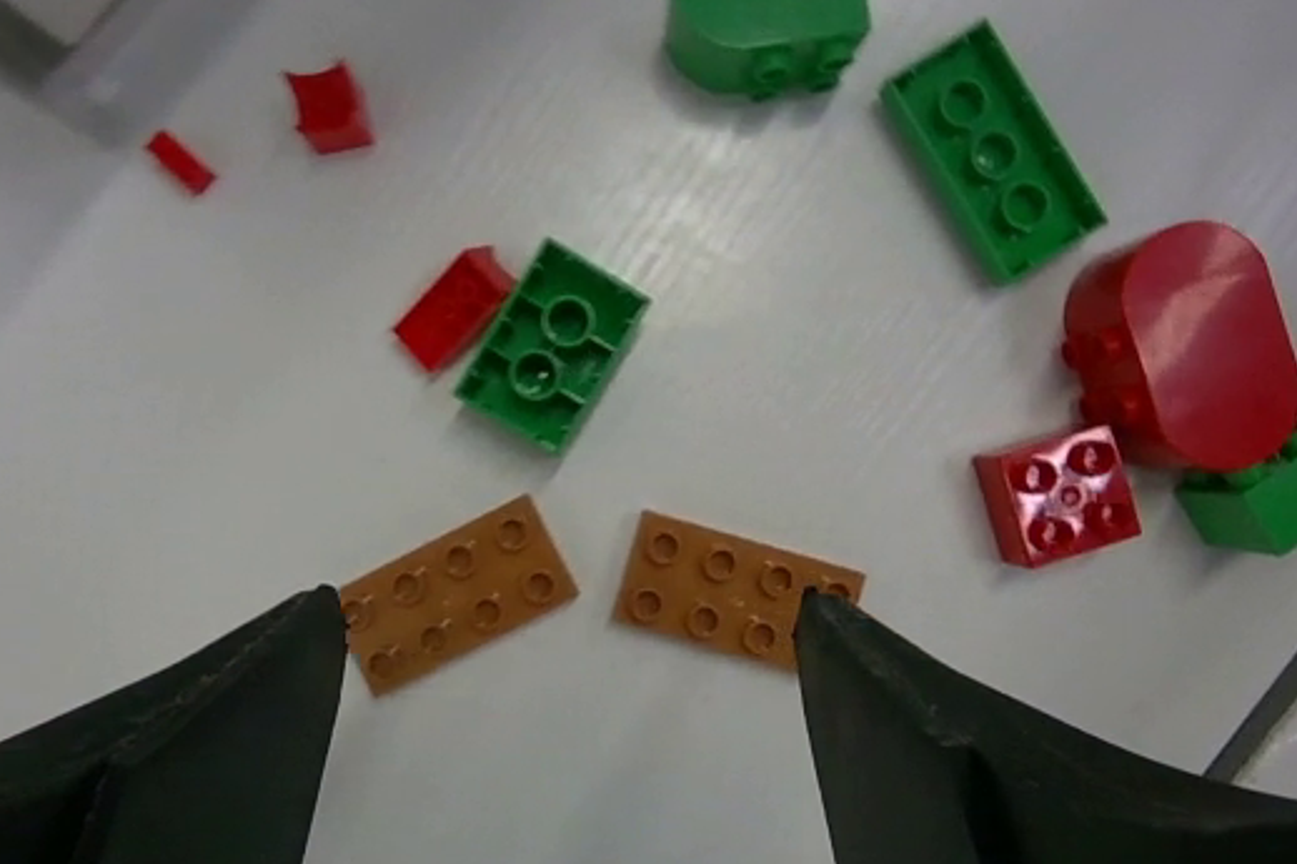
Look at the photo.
(1) Which direction, right or left as seen by the camera, moves the long green brick @ (965, 111) horizontally farther from the red lego @ (1183, 354)? Format: JSON
Solution: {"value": "left"}
(2) To line the long green brick @ (965, 111) up horizontally with the red lego @ (1183, 354) in the image, which way should it not slide, right or left? Format: JSON
Solution: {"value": "left"}
(3) Scanning the photo bottom row first and moving up, which gets encountered earlier, the long green brick @ (965, 111) or the red lego @ (1183, 354)? Format: JSON
Solution: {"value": "the red lego"}
(4) If the photo were a map with north at the top, would the long green brick @ (965, 111) be south of the red lego @ (1183, 354)? Format: JSON
Solution: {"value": "no"}
